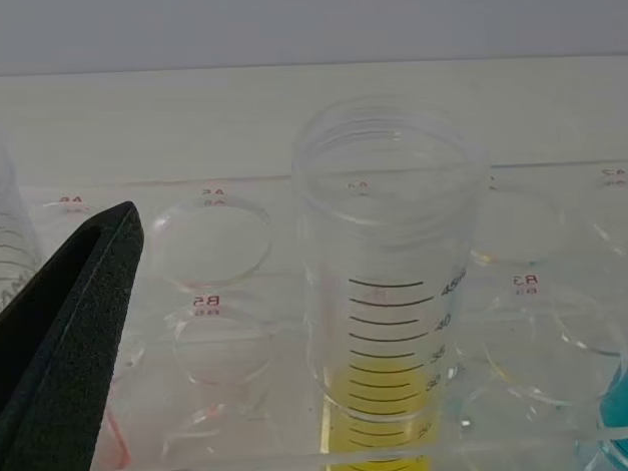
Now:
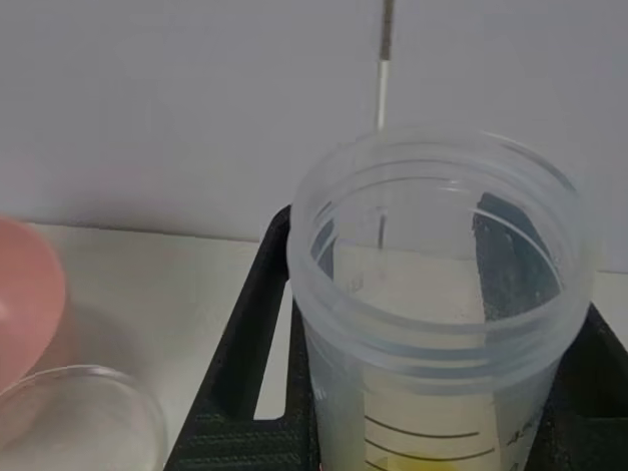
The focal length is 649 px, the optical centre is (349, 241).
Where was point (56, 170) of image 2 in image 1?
out of view
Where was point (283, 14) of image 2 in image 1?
out of view
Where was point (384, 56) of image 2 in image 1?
out of view
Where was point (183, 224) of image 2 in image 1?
out of view
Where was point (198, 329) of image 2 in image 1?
out of view
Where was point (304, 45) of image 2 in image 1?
out of view
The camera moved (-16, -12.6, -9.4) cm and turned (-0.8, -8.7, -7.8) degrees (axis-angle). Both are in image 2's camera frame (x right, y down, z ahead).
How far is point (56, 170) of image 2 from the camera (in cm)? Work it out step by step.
In image 1: out of view, so can't triangulate
Depth by eye ≈ 43.2 cm
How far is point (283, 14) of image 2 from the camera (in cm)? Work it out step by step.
In image 1: out of view, so can't triangulate
Depth by eye ≈ 33.2 cm
